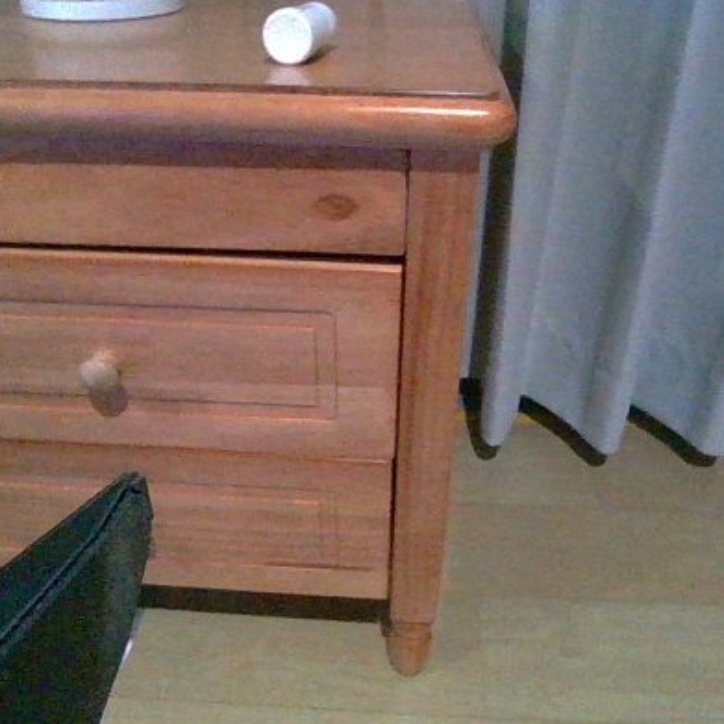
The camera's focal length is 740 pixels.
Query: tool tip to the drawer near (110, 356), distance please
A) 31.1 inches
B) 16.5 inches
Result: B
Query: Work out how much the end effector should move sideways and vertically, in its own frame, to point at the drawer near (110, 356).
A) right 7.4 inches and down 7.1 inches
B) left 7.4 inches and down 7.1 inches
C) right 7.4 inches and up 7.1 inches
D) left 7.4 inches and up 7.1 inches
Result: B
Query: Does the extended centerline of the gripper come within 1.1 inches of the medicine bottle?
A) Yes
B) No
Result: B
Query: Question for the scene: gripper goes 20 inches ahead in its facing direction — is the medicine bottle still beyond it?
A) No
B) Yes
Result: A
